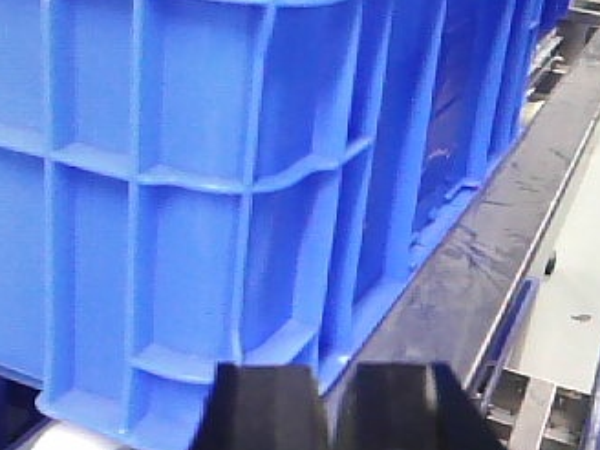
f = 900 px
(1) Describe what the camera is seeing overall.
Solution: A large blue plastic crate with raised ribs fills most of the view, sitting beside a scuffed metal rail that runs off into the background. Two dark, blurry gripper fingers show at the bottom edge, and there is a pale surface on the right.
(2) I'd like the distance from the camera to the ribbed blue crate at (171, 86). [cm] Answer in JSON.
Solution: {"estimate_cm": 22.1}
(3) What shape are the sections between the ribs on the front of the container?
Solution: They are roughly rectangular panels.
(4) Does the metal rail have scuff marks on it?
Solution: Yes, there are dark scuffs and scratches on its surface.
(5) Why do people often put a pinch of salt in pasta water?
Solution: It seasons the pasta as it cooks.
